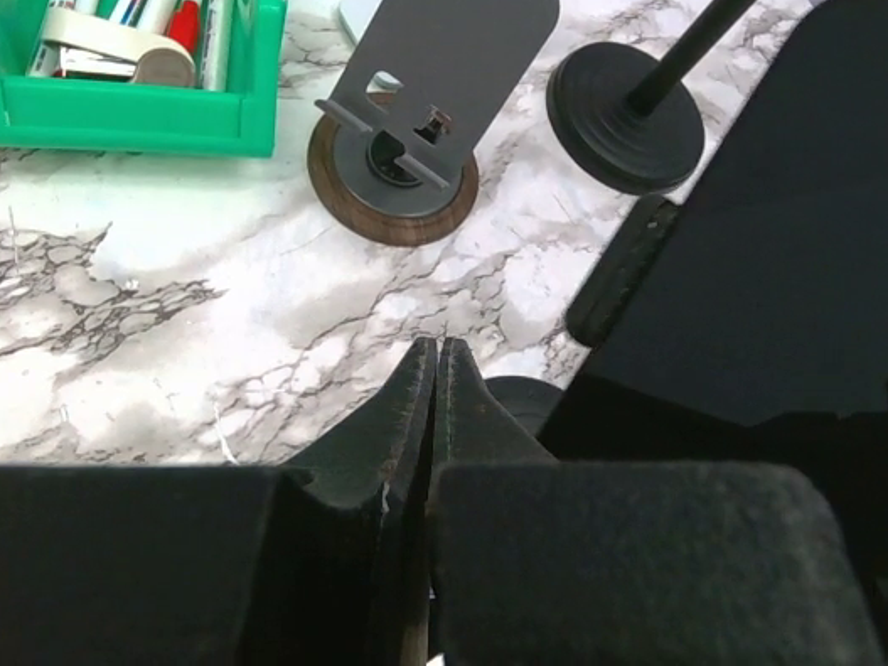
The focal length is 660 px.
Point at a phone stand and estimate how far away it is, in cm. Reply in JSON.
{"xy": [464, 17], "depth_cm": 27.5}
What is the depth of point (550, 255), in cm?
37.5
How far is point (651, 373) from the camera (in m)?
0.134
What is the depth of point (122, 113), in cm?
27.7
